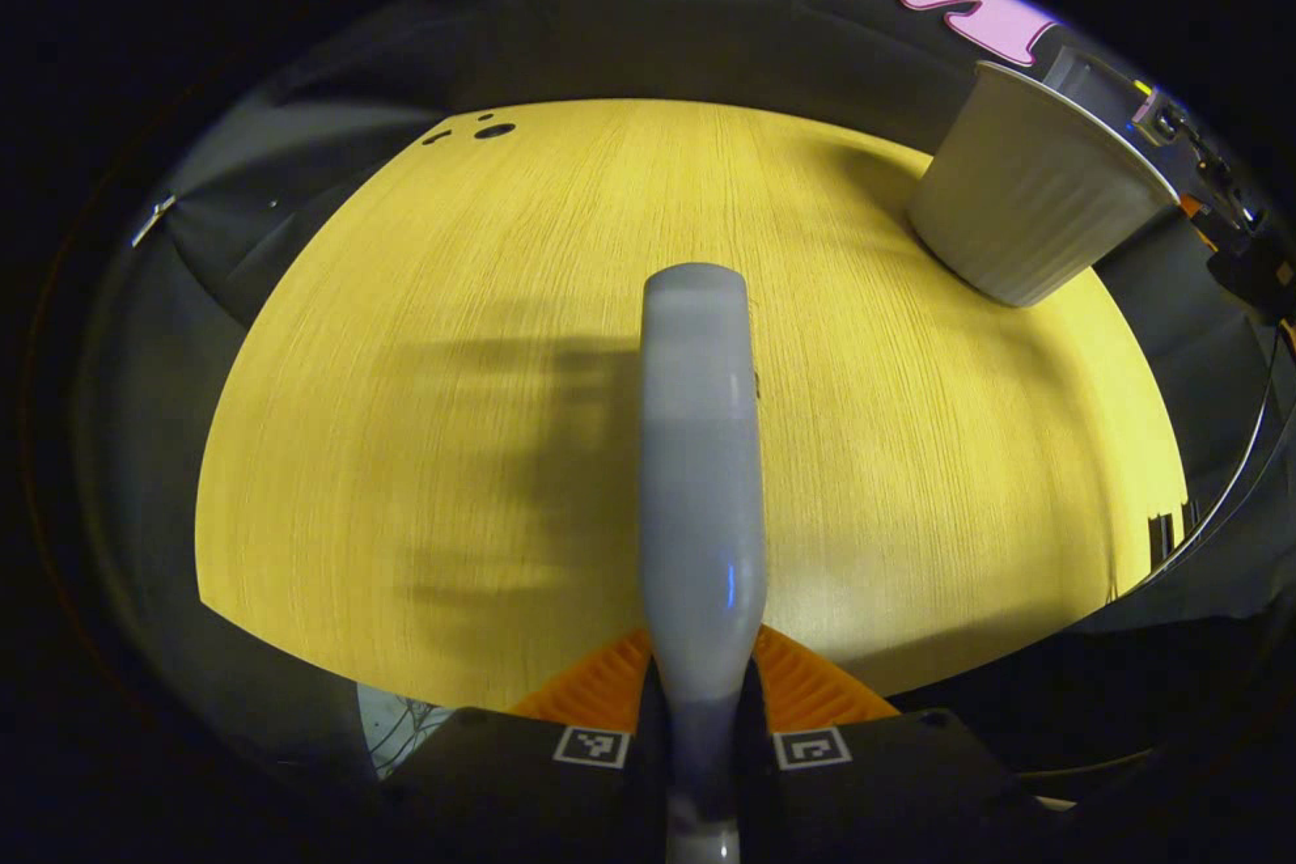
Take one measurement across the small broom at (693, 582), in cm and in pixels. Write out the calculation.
Actual size ≈ 3.3 cm
Endpoints: (640, 583), (766, 581)
Apparent size = sqrt((766 - 640)^2 + (583 - 581)^2) = 126 px
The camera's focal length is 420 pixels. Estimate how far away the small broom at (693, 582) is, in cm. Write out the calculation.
Depth = focal length * actual size / apparent size = 420 * 3.3 / 126 = 11.0 cm
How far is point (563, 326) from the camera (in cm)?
22.7
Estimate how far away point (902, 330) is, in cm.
26.2
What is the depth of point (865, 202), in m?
0.327
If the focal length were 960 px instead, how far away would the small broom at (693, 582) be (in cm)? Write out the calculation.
Depth = focal length * actual size / apparent size = 960 * 3.3 / 126 = 25.1 cm
